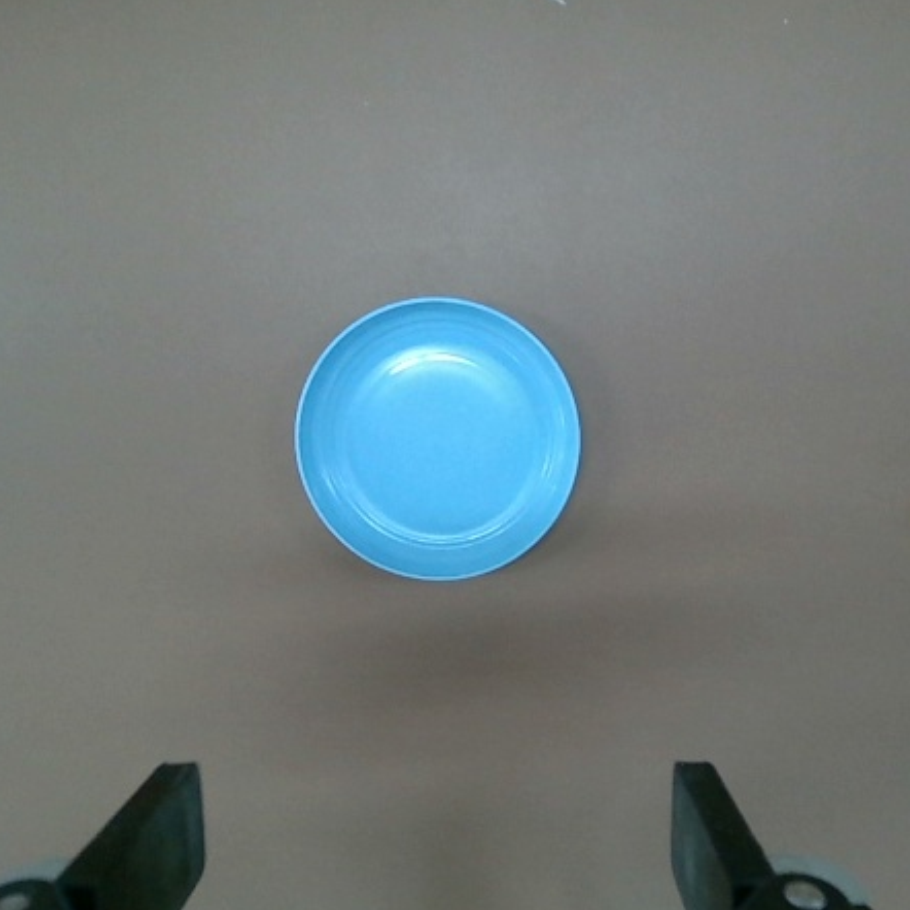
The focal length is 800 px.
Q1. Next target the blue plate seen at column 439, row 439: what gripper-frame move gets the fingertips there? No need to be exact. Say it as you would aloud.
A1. Left by three centimetres, up by five centimetres and forward by forty-one centimetres

